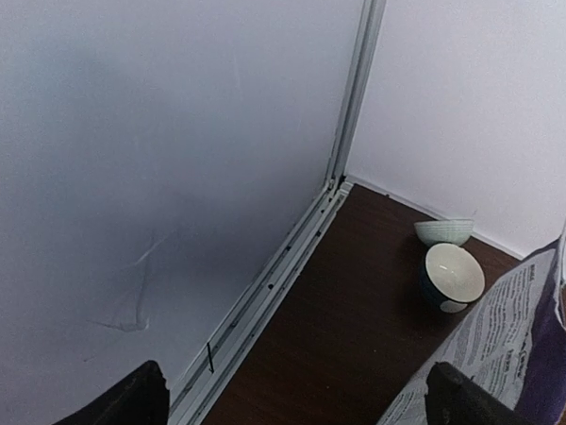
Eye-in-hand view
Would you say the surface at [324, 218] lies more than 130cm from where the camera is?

no

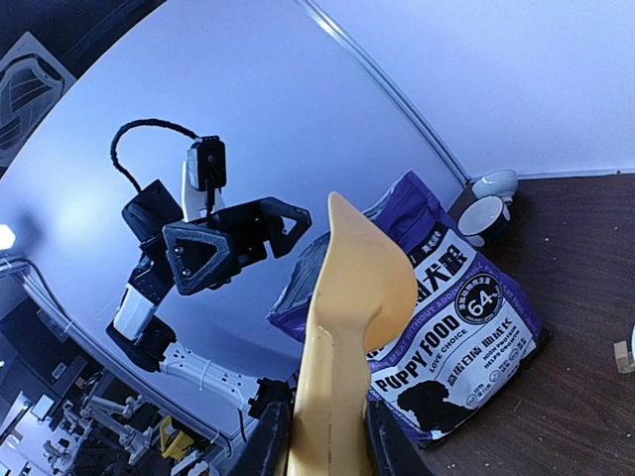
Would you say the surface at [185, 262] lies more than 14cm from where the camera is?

yes

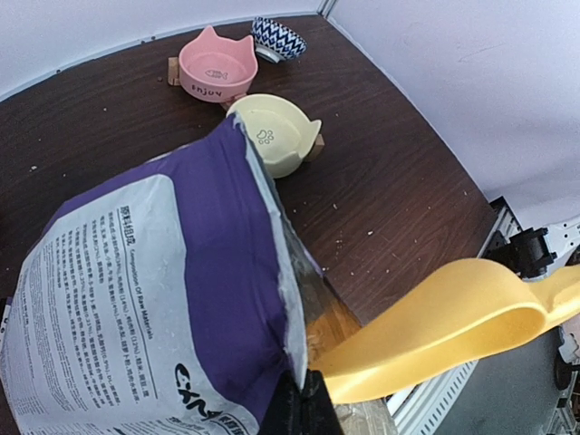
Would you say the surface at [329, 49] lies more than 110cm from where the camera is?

no

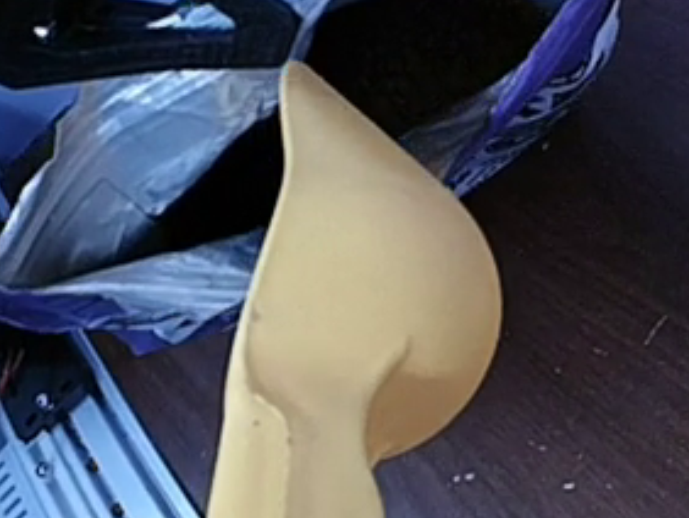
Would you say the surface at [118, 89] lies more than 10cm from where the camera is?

yes

